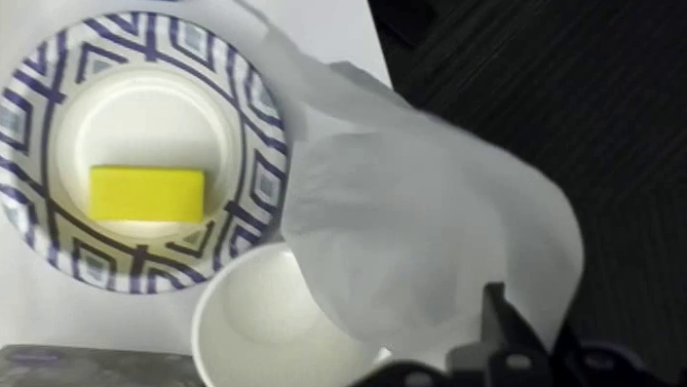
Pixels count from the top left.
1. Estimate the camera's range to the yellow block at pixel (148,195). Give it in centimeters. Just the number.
40.9
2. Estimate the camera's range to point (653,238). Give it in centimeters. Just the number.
136.3
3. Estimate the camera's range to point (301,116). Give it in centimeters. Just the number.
44.7
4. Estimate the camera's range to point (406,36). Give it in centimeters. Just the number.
125.8
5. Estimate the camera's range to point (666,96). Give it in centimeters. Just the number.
136.0
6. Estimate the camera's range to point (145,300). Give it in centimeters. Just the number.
43.2
